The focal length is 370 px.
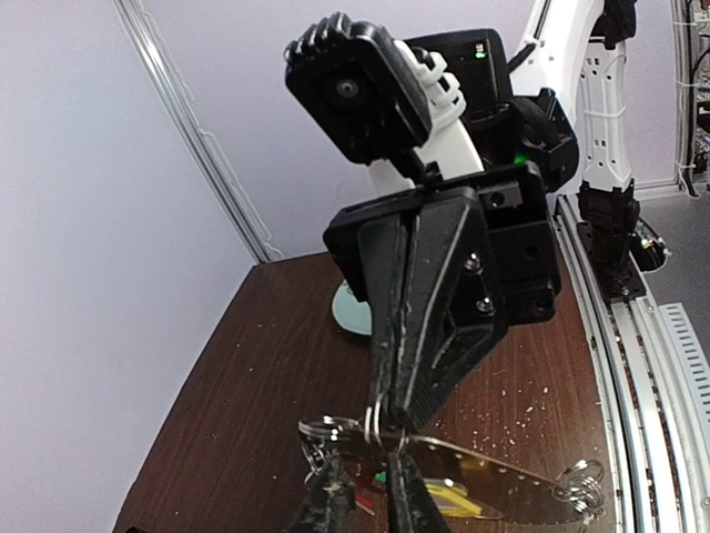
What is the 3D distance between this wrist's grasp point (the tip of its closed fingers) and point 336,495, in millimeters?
25

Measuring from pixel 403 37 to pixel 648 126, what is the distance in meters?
0.498

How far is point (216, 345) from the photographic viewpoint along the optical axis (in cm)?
71.3

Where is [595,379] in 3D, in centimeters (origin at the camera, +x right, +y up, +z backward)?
(28.2, -12.5, -38.8)

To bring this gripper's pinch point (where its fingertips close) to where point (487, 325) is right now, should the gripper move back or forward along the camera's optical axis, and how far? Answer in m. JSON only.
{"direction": "forward", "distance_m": 0.052}

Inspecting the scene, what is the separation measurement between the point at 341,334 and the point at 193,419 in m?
0.304

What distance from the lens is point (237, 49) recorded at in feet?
2.044

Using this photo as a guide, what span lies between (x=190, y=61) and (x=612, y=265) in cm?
89.3

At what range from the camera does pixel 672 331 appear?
37.8 centimetres

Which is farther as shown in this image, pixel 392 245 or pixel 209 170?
pixel 209 170

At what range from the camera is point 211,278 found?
0.786 m

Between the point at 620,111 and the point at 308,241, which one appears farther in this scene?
the point at 308,241

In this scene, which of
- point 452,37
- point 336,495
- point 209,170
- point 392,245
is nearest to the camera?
point 336,495

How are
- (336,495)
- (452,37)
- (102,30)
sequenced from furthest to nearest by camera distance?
1. (102,30)
2. (452,37)
3. (336,495)

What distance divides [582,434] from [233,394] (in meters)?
0.531

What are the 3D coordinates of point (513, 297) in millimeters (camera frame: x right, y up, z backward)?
(64, -9, -155)

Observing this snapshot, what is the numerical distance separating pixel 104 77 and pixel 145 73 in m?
0.117

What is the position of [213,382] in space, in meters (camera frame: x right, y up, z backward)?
(-0.280, -0.193, -0.630)

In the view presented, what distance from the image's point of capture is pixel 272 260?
3.183 ft

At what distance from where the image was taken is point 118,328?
1.799 feet

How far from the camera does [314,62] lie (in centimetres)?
10.3

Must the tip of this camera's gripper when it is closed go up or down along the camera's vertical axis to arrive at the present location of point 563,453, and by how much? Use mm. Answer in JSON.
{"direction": "down", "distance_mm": 141}

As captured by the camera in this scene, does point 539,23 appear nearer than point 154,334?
Yes

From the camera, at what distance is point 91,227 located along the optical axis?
0.520 metres

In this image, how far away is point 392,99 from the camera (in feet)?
0.368

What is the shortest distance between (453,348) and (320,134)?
26.65 inches

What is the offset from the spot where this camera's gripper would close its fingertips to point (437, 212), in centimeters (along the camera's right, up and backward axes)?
(2.5, 7.6, -4.1)
